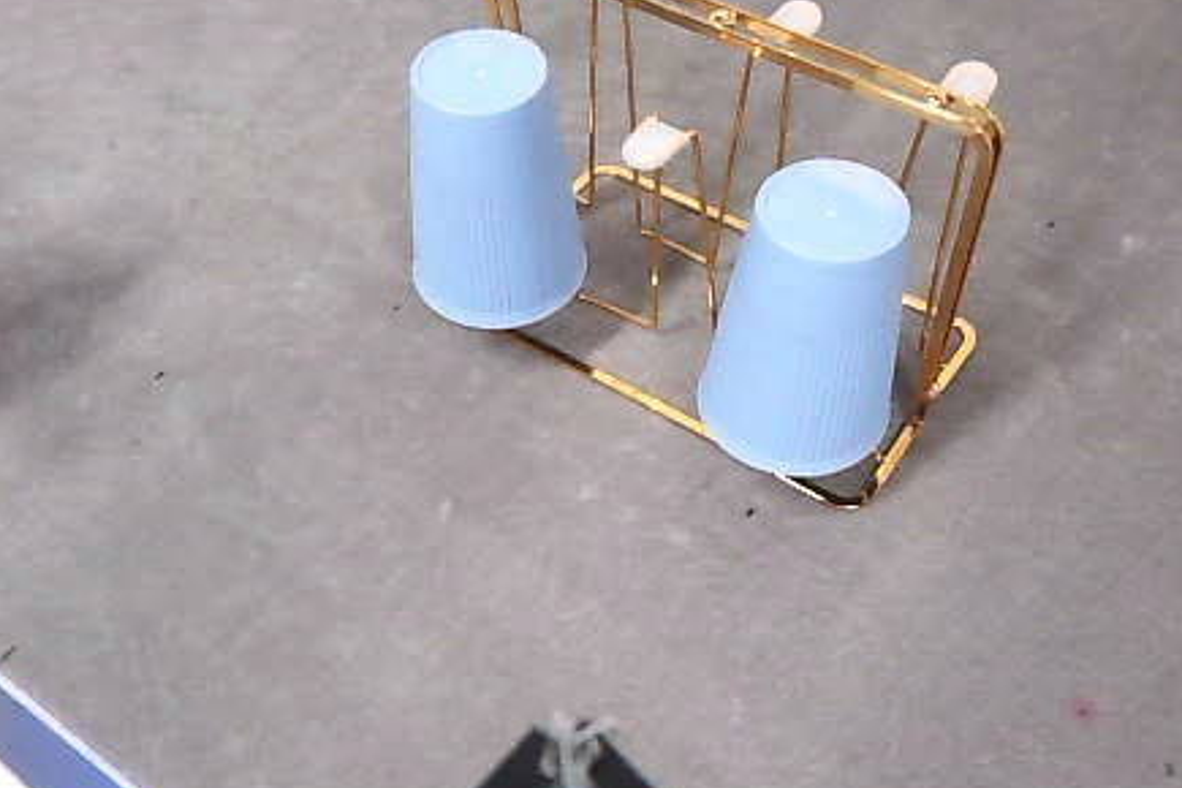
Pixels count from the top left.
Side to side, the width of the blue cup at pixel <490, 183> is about 64 millimetres.
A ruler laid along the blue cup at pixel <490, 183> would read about 119 millimetres.
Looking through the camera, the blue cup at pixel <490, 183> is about 478 millimetres away.
